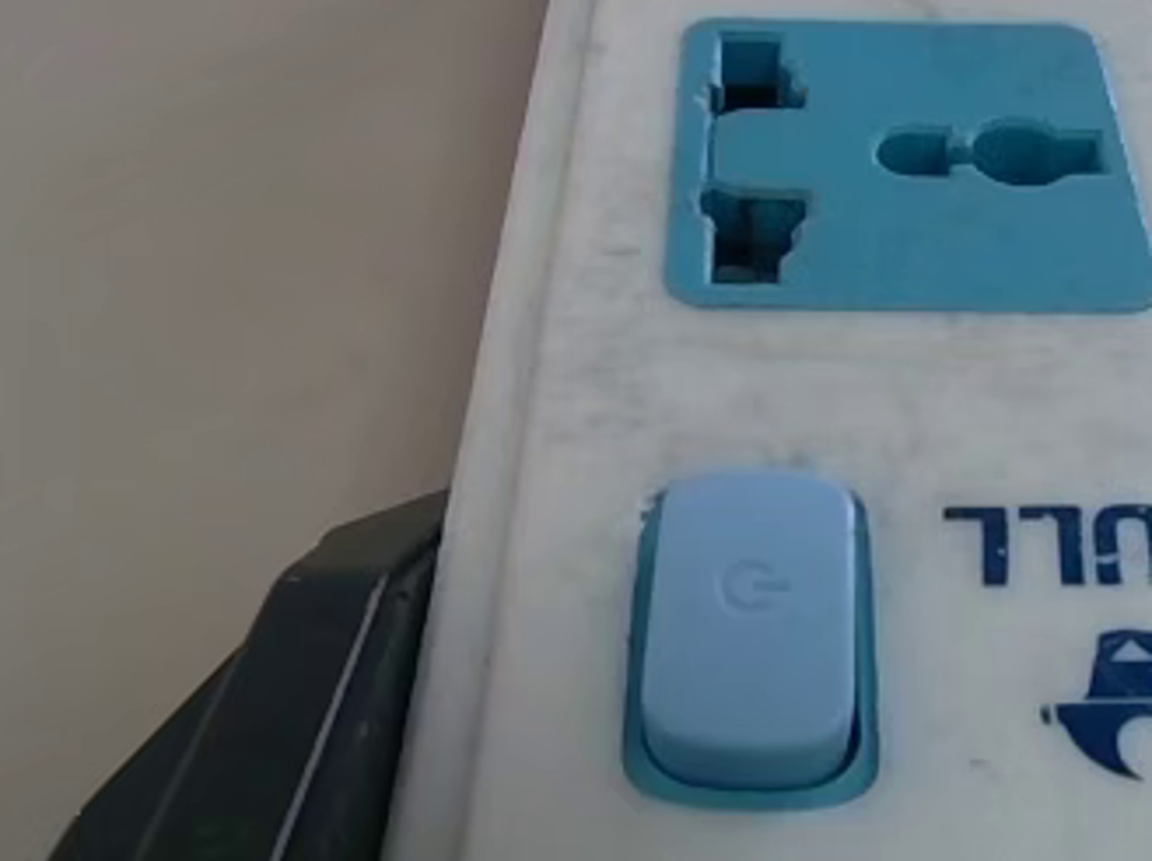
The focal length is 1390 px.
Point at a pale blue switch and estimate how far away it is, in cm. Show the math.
Position in the image: (747, 635)
Opposite edges: (751, 470), (751, 806)
Apparent size = 806 - 470 = 336 px
True size: about 1.9 cm
Depth = focal length * true size / apparent size = 1390 * 1.9 / 336 = 7.9 cm
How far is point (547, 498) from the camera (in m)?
0.081
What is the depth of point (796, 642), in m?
0.071
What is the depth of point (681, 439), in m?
0.084
